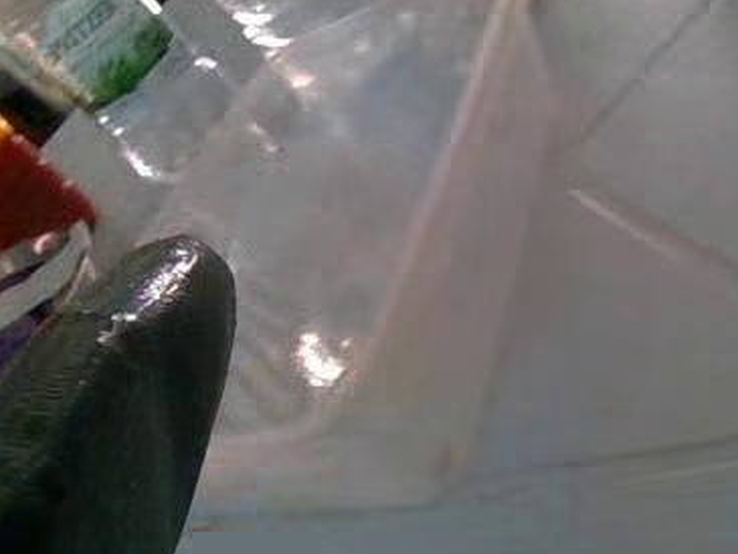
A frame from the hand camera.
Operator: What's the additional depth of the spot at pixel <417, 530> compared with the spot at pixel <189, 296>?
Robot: About 9.2 centimeters further away.
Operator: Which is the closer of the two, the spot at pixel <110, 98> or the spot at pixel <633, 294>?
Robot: Closer: the spot at pixel <633, 294>
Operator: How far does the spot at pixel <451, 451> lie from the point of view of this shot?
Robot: 18.7 centimeters from the camera.
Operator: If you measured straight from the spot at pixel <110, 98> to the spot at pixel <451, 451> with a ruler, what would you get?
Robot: Close to 27.6 centimeters.
